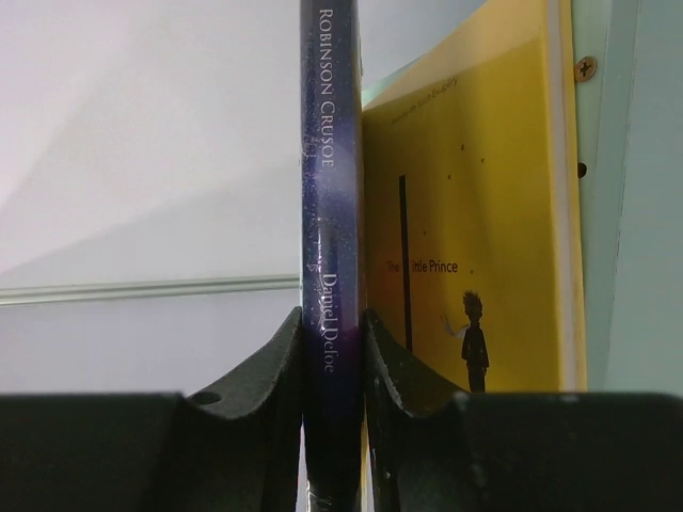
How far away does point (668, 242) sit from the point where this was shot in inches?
5.8 in.
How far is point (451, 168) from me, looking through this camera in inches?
7.0 in.
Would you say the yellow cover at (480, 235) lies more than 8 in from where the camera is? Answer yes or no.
No.
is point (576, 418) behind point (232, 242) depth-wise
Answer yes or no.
No.
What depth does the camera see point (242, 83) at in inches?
18.2 in.
